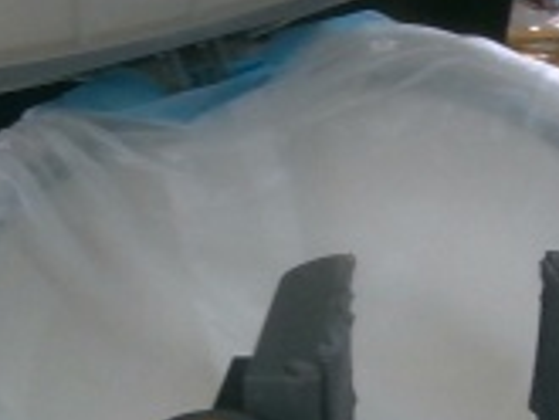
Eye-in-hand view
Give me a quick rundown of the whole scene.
A translucent whitish plastic sheet fills most of the view, with some blue showing along its top edge. Two dark gray gripper fingers stick up from the bottom and right side of the frame. A pale curved surface with a gray rim crosses the top left, with dark areas behind it.
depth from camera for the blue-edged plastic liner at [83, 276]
0.240m
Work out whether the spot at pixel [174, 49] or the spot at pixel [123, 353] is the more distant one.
The spot at pixel [123, 353]
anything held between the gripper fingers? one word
Nothing
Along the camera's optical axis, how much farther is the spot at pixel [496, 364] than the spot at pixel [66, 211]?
0.037m
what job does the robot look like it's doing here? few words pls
Unclear, possibly handling plastic sheeting
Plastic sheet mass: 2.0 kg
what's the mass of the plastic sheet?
The plastic sheet's mass is 2.0 kg.
